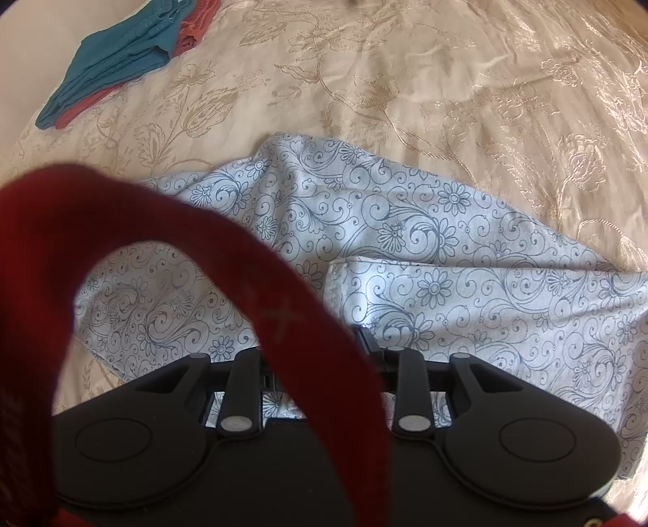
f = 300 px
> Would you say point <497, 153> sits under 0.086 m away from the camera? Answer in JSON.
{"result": false}
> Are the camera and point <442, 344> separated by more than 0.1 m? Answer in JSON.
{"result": true}
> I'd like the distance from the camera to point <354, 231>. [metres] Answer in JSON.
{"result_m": 0.179}
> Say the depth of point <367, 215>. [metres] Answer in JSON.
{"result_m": 0.179}
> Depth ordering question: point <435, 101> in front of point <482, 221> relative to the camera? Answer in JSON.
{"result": false}
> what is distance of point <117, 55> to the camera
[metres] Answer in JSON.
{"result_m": 0.270}
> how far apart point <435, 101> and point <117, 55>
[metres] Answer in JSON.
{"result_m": 0.415}
